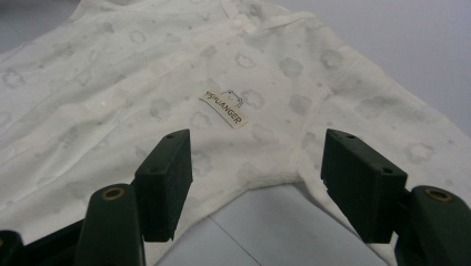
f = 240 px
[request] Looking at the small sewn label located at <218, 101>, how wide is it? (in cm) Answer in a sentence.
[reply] The small sewn label located at <218, 101> is approximately 1.4 centimetres in width.
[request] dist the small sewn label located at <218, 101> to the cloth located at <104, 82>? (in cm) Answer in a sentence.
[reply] The vector from the small sewn label located at <218, 101> to the cloth located at <104, 82> has a length of 8.8 centimetres.
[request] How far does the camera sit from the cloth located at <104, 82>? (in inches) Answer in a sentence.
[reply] The depth of the cloth located at <104, 82> is 7.1 inches.
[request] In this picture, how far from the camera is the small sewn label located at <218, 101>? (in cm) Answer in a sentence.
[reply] The camera is separated from the small sewn label located at <218, 101> by 17.2 centimetres.
